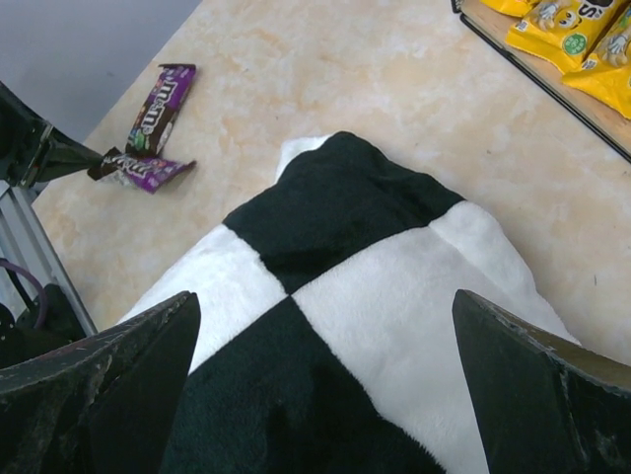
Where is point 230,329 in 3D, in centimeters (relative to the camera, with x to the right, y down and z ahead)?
(-4.2, 4.6, 21.3)

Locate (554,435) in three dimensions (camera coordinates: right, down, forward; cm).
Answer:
(4.6, 3.8, 7.9)

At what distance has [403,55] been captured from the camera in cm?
41.7

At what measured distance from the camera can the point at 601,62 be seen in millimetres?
301

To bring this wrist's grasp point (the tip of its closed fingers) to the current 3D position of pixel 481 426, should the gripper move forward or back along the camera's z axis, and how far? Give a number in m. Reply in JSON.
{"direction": "back", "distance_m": 0.030}

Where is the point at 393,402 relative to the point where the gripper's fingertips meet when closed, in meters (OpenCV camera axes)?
(0.028, 0.045, 0.021)

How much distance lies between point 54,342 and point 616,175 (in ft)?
1.756

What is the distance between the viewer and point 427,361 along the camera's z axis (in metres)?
0.179

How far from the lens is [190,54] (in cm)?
56.1

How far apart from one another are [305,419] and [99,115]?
632mm

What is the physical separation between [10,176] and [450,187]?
1.407 ft

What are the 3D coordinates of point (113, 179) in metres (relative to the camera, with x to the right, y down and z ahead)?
(-0.244, -0.070, 0.528)

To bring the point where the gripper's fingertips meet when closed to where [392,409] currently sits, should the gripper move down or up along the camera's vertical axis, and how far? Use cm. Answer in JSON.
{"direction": "down", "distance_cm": 4.7}

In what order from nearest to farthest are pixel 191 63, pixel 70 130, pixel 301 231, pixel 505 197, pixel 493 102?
1. pixel 301 231
2. pixel 505 197
3. pixel 493 102
4. pixel 191 63
5. pixel 70 130

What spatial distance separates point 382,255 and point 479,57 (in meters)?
0.260

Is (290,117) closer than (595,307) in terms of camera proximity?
No

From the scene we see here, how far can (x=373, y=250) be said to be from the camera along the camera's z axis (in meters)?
0.232

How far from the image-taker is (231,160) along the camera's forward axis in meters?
0.473

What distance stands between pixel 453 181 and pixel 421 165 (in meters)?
0.033

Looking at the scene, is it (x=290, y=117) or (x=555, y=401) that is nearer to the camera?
(x=555, y=401)

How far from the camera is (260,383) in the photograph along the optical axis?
0.189m

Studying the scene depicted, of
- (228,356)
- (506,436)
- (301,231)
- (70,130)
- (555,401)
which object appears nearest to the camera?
(555,401)

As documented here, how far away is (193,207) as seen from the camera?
0.476 m

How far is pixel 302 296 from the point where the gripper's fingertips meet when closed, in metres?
0.069

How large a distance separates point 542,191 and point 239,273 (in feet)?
0.794

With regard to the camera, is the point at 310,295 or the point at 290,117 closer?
the point at 310,295

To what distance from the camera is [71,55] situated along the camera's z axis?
1.917 feet
